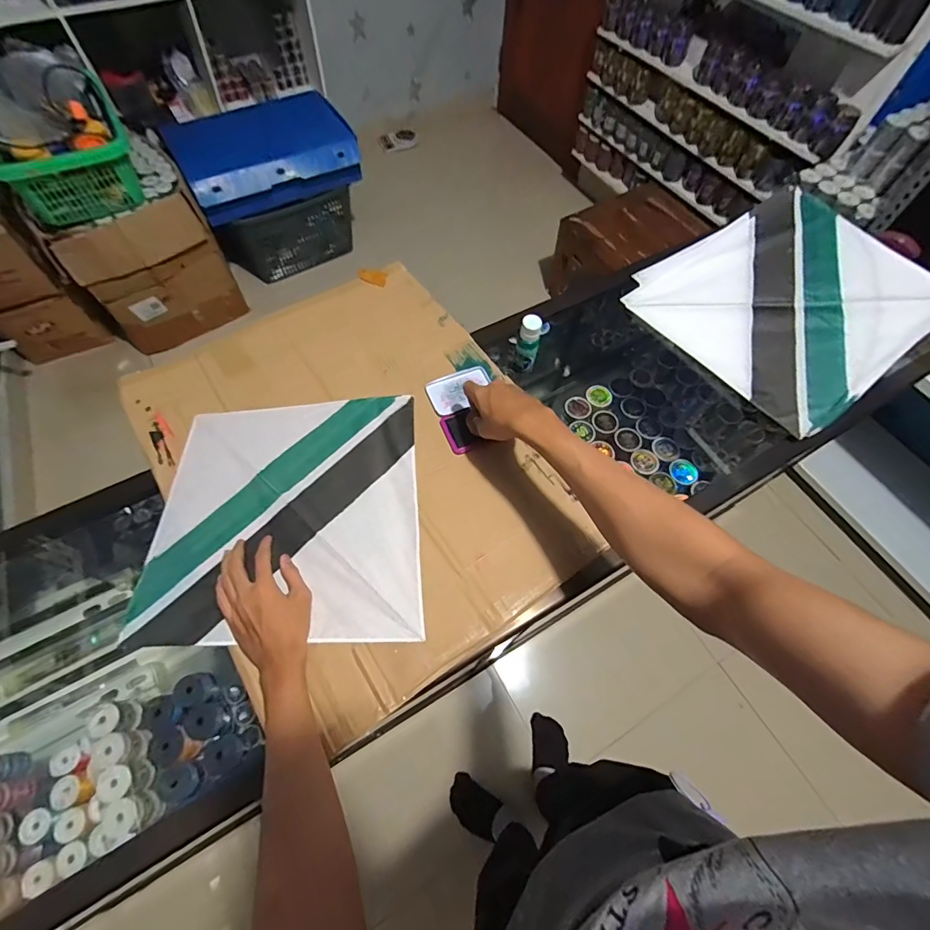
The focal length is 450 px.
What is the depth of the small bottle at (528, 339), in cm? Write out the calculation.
Opposite edges: (535, 314), (520, 372)
Real size ≈ 9.4 cm
Size in the image = √((535 − 520)² + (372 − 314)²) = 60 px
Distance = focal length × real size ÷ size in the image = 450 × 9.4 ÷ 60 = 70.5 cm
